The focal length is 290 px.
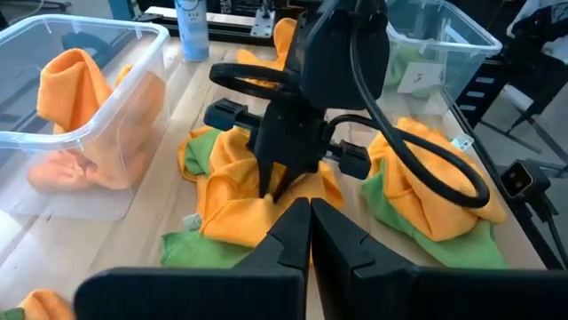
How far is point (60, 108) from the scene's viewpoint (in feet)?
1.045

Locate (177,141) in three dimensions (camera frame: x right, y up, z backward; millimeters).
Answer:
(-172, 33, -456)

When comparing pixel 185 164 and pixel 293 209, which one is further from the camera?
pixel 185 164

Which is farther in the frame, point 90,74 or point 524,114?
point 524,114

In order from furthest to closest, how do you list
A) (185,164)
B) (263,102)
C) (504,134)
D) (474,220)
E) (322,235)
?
(504,134) > (263,102) > (185,164) > (474,220) > (322,235)

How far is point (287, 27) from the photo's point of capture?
613mm

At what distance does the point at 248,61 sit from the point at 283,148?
0.384 metres

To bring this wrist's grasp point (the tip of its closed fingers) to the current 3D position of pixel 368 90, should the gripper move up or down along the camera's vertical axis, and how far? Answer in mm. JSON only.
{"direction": "up", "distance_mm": 70}

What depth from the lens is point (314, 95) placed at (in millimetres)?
203

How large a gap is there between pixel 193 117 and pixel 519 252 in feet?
1.704

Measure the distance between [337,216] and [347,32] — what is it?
0.148 m

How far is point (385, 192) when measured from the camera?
357 mm

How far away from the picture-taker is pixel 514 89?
2.419 meters

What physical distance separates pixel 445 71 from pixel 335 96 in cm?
39.3

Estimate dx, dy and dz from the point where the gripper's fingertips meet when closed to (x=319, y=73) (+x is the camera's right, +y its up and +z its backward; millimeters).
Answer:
(13, 80, -88)

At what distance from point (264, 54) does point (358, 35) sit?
0.540 m

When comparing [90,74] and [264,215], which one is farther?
[90,74]

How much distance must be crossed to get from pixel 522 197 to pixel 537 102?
2.477 metres

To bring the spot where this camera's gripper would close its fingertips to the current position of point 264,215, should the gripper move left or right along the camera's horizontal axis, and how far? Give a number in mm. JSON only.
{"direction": "left", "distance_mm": 32}

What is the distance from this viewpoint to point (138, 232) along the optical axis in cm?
34.1

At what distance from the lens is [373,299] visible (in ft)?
0.164

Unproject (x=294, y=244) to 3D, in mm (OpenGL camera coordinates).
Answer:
(2, -19, -68)

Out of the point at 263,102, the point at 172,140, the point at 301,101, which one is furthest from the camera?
the point at 263,102

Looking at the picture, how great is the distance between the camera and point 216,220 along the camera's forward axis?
0.293 meters

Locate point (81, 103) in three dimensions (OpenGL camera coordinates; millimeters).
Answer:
(-240, 69, -334)

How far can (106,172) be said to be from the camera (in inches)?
11.92

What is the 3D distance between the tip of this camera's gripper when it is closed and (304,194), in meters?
0.223
